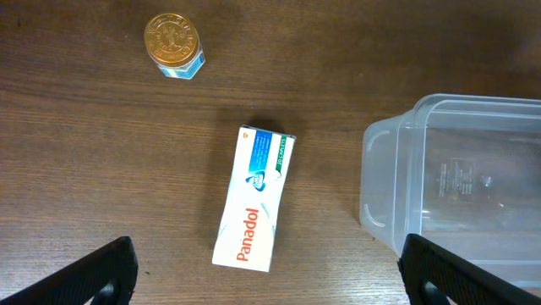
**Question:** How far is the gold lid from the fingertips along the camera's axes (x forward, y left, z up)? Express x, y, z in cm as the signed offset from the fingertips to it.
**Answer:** (11.1, 7.4, 12.0)

